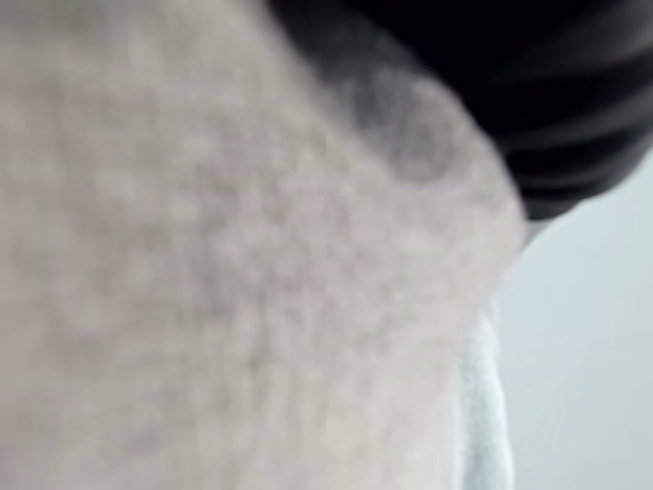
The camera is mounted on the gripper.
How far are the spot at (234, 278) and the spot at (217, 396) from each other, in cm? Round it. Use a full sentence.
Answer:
A straight line from the spot at (234, 278) to the spot at (217, 396) would be 3 cm long.
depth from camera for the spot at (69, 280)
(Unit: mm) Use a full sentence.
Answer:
Relative to the camera, the spot at (69, 280) sits at a depth of 66 mm.
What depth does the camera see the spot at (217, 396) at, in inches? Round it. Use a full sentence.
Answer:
From the viewpoint of this photo, the spot at (217, 396) is 3 in away.
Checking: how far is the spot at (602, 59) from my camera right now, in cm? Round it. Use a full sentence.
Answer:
The camera is separated from the spot at (602, 59) by 7 cm.
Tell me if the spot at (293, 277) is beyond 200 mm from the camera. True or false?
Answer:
False.
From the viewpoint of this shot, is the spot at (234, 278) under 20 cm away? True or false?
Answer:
True.
